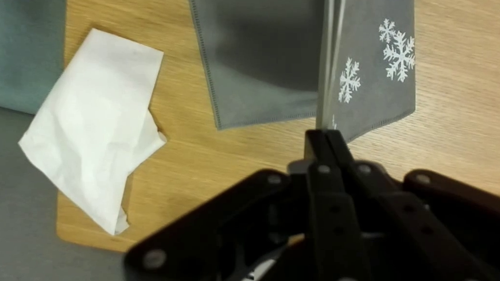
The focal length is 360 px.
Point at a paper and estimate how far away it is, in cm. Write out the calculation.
Location: (91, 137)
Opposite edges: (51, 90), (152, 153)
Span in the image = sqrt((152 - 51)**2 + (153 - 90)**2) = 119 px
Real span ~ 10.4 cm
Depth = focal length * real span / span in the image = 360 * 10.4 / 119 = 31.5 cm
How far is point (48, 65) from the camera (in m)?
0.585
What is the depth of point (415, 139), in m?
0.326
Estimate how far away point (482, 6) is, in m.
0.280
